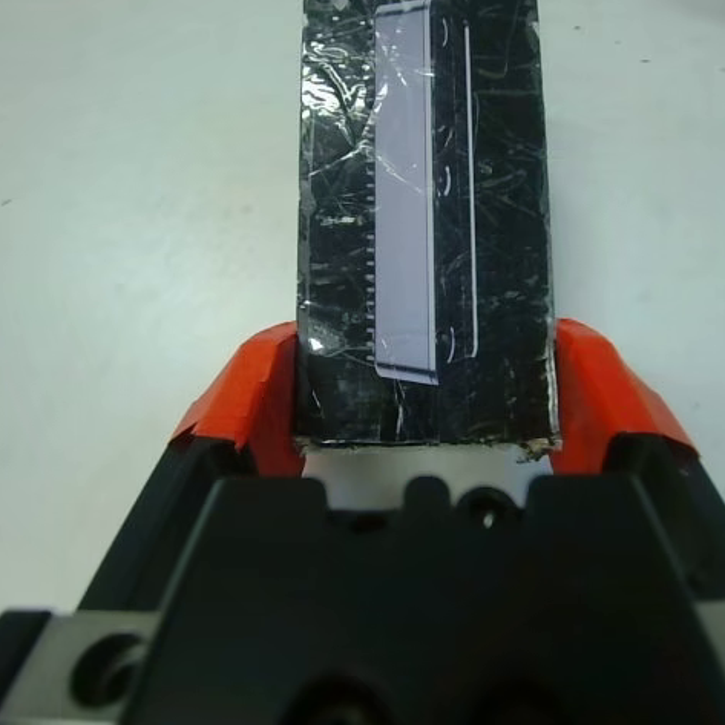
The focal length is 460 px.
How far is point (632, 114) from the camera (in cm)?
17.7
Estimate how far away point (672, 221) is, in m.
0.16
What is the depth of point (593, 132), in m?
0.17
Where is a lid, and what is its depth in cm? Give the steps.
Pixel: (426, 219)
Edge pixels: (301, 221), (547, 221)
Size in the image = 547 - 301 = 246 px
Actual size ~ 5.8 cm
Distance from the camera = focal length * actual size / size in the image = 460 * 5.8 / 246 = 10.8 cm
